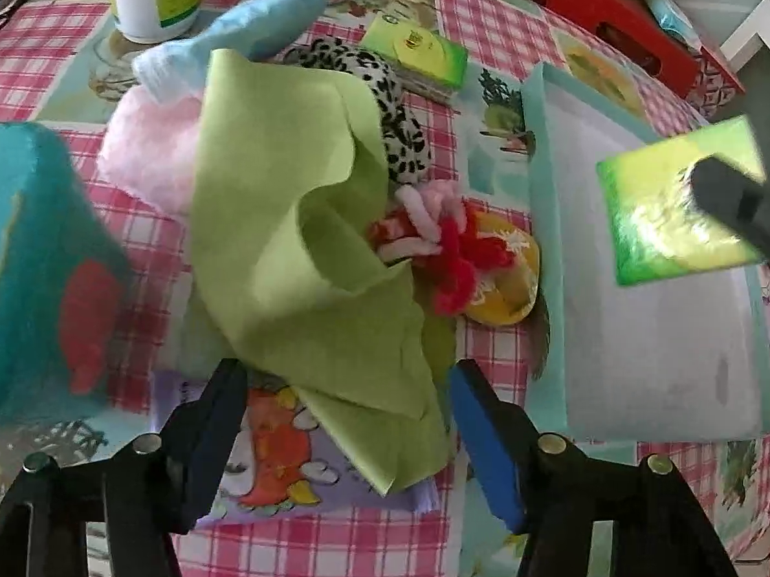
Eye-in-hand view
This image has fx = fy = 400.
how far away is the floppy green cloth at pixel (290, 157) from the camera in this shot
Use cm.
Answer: Close to 12.4 cm.
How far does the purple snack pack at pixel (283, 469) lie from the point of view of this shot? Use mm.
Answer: Somewhere near 117 mm.
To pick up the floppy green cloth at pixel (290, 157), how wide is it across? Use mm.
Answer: About 59 mm.
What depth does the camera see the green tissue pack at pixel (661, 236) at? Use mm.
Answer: The camera is 99 mm from the green tissue pack at pixel (661, 236).
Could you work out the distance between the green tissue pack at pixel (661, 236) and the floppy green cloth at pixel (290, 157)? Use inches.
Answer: Close to 4.9 in.
